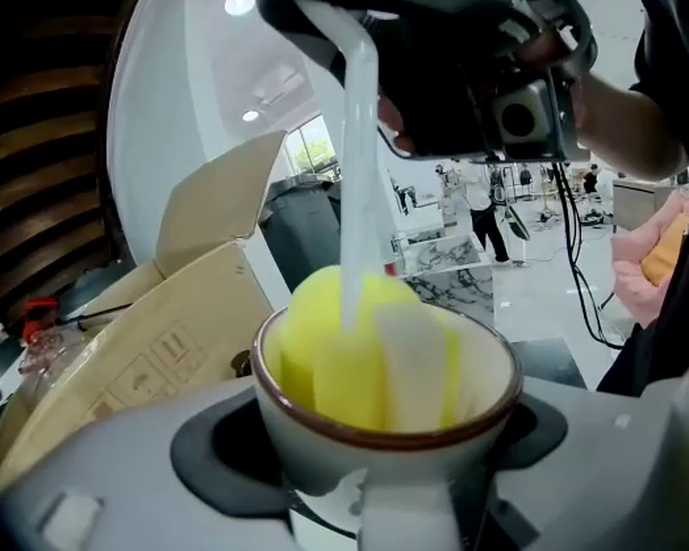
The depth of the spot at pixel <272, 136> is 37.4 centimeters.
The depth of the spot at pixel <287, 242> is 83.5 centimeters.
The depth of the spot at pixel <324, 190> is 109.3 centimeters.
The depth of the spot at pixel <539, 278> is 147.2 centimeters.
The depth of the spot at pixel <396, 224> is 120.4 centimeters.
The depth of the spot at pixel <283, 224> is 80.9 centimeters.
